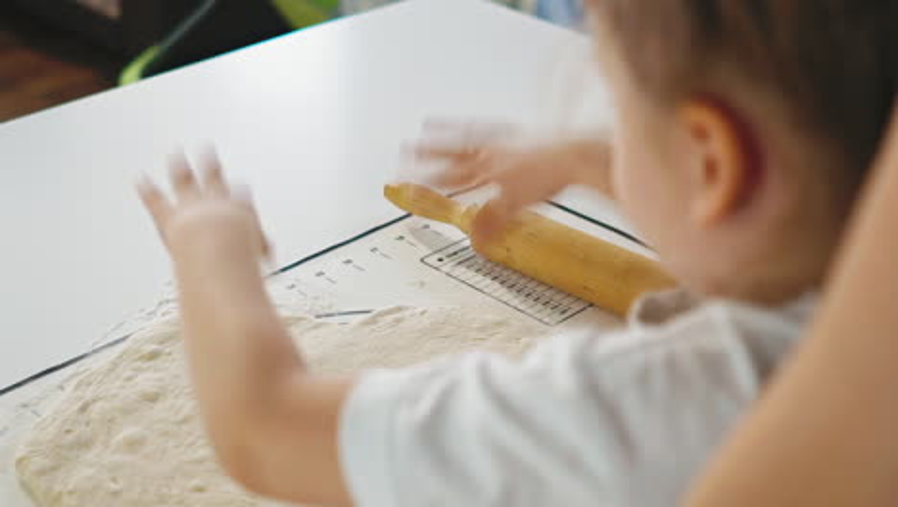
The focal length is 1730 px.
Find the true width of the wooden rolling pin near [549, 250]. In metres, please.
Best guess: 0.05 m.
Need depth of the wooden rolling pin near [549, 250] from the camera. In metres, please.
Roughly 1.37 m.
